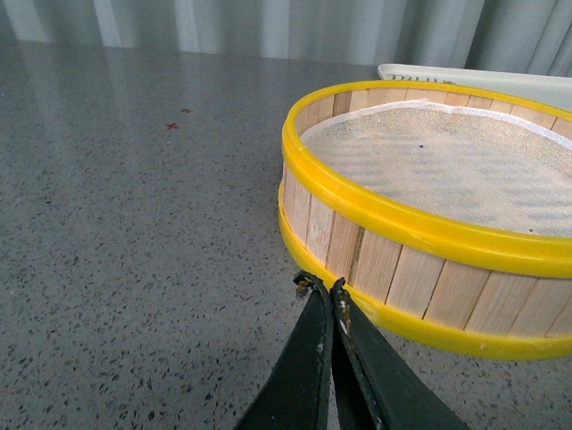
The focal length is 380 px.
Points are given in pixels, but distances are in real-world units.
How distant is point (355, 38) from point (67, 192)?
1.808ft

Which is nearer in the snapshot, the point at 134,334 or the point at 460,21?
the point at 134,334

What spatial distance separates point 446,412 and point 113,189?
0.264 metres

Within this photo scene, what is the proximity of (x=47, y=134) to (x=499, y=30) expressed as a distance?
0.680 metres

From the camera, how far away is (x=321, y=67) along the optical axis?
25.34 inches

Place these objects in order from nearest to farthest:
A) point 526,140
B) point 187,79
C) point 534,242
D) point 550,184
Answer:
1. point 534,242
2. point 550,184
3. point 526,140
4. point 187,79

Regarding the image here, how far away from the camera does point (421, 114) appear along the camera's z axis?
1.038 ft

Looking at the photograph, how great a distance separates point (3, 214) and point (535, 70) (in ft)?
2.521

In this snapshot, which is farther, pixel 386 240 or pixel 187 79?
pixel 187 79

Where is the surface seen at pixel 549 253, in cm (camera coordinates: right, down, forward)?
(9.6, 1.4, 13.4)

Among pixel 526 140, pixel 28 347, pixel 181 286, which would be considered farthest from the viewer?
pixel 526 140

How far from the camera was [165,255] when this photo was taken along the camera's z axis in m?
0.213

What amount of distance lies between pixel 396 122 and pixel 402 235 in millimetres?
192

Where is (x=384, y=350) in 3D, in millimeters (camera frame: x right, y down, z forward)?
(20, 27, 73)

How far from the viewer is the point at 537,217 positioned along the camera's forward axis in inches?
8.58

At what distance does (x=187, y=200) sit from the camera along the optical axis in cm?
26.3

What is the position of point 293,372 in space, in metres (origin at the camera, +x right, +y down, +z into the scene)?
(0.001, 0.029, 0.067)

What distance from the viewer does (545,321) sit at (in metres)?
0.155

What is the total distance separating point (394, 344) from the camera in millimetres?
172

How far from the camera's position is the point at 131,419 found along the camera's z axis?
0.137 m

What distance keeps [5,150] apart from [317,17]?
0.525 m

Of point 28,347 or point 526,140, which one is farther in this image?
point 526,140

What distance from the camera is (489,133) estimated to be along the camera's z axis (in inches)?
11.90
